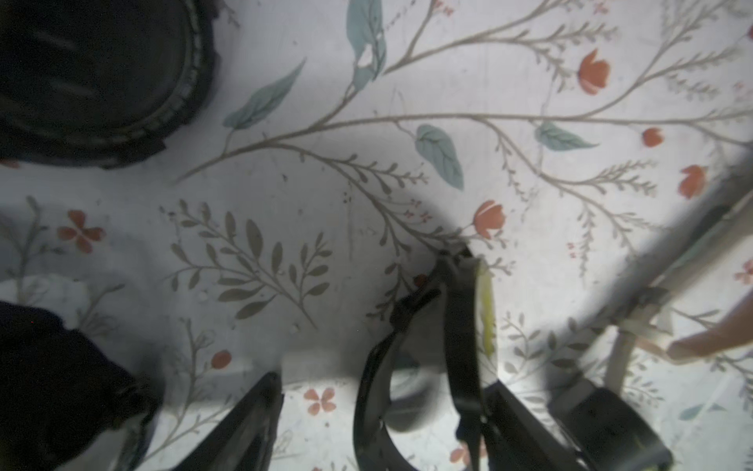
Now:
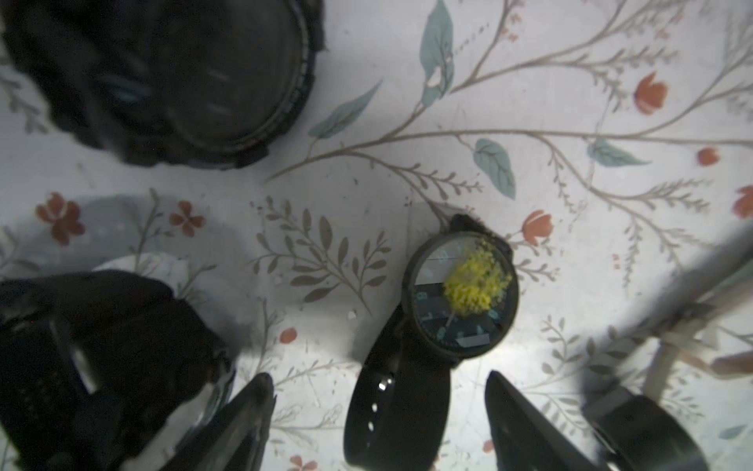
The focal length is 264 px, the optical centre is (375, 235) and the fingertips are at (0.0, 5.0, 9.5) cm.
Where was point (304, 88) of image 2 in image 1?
[203, 67]
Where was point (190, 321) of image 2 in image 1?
[82, 356]
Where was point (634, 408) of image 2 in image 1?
[596, 403]
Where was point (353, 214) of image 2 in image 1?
[284, 215]
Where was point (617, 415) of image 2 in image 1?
[582, 411]
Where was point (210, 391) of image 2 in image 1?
[119, 436]
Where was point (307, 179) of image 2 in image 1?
[226, 177]
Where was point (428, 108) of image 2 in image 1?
[361, 91]
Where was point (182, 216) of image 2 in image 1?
[75, 228]
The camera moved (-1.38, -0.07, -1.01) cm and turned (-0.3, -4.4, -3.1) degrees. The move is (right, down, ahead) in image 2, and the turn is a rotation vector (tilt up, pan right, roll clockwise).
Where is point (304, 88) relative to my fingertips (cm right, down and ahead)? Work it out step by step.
Match in image 1: (203, 67)
Lens distortion: small
With the camera's turn undone = (203, 67) rotated by (0.3, 4.4, 3.1) degrees = (239, 64)
Parallax in x = 239 - 304 = -65 px
Pixels from centre = 239 - 375 = -136 px
Depth = (focal length × move right - pixels from centre × move ahead) / parallax = (264 × (-1.38) - (-136) × (-1.01)) / (-65) = (-364.32 - 137.36) / (-65) = -501.68 / (-65) = 7.7 cm
Right of the camera ≈ -2.1 cm
Down from the camera ≈ -4.0 cm
Offset = (right, down, depth) - fingertips = (-2.1, -4.0, 7.7) - (0.0, 5.0, 9.5) = (-2.1, -9.0, -1.8) cm
Would the fingertips close on that exact spot? no
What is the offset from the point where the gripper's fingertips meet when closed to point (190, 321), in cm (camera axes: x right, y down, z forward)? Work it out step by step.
Match in image 1: (82, 356)
Lens distortion: small
With the camera's turn undone = (82, 356) rotated by (0.3, 4.4, 3.1) degrees = (119, 331)
Parallax in x = 119 - 190 = -71 px
Pixels from centre = 119 - 375 = -256 px
Depth = (focal length × move right - pixels from centre × move ahead) / parallax = (264 × (-1.38) - (-256) × (-1.01)) / (-71) = (-364.32 - 258.56) / (-71) = -622.88 / (-71) = 8.8 cm
Right of the camera ≈ -6.2 cm
Down from the camera ≈ 2.7 cm
Offset = (right, down, depth) - fingertips = (-6.2, 2.7, 8.8) - (0.0, 5.0, 9.5) = (-6.2, -2.3, -0.7) cm
Would the fingertips close on that exact spot? no
